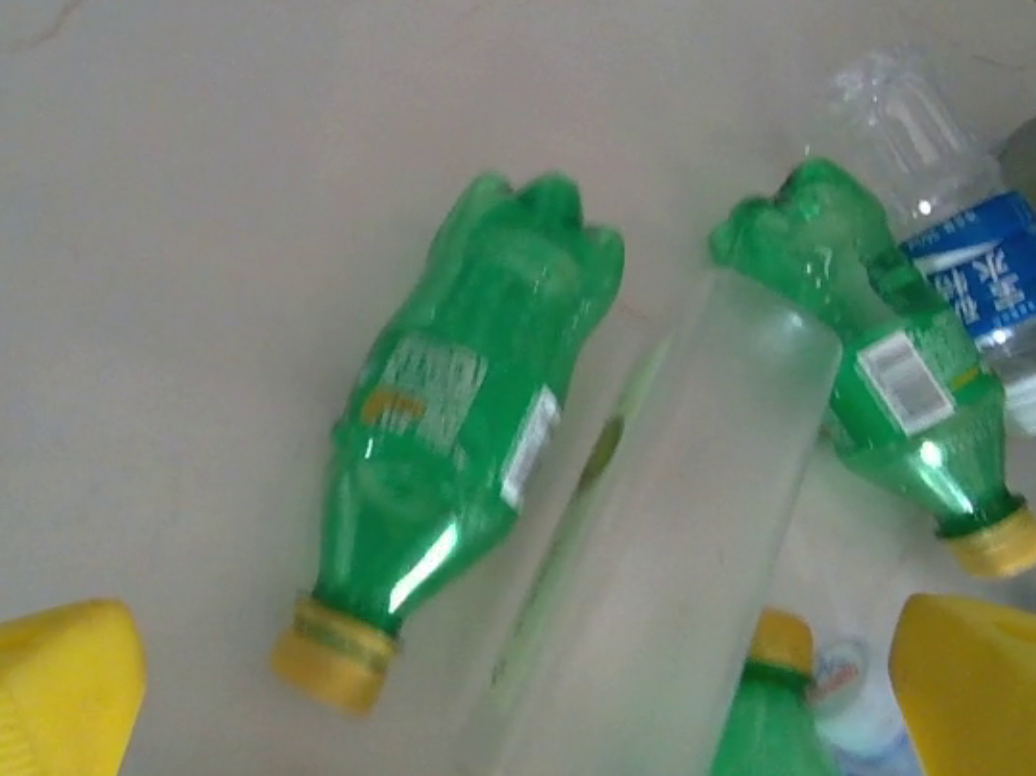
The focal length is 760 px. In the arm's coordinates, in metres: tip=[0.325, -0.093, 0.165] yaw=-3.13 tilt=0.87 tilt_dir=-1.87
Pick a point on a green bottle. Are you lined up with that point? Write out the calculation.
Green bottle: at (464, 394)
Where the gripper would land, going straight down: (374, 642)
Gap right in the picture ≈ 0.017 m
Gap up in the picture ≈ 0.060 m
Picture right, in the arm's axes = (cos(yaw), sin(yaw)) = (cos(-3.13), sin(-3.13)) = (-1.000, -0.012)
Picture up, in the arm's axes = (-sin(yaw), cos(yaw)) = (0.012, -1.000)
Move = gap right × picture right + gap up × picture up = 0.017 × (-1.000, -0.012) + 0.060 × (0.012, -1.000) = (-0.016, -0.060) m
Goal = tip + move = (0.325, -0.093) + (-0.016, -0.060) = (0.309, -0.153) m
Length of the move = √((-0.016)² + (-0.060)²) = 0.062 m
Lined up (within 0.02 m)? 0.062 ≥ 0.02, so no
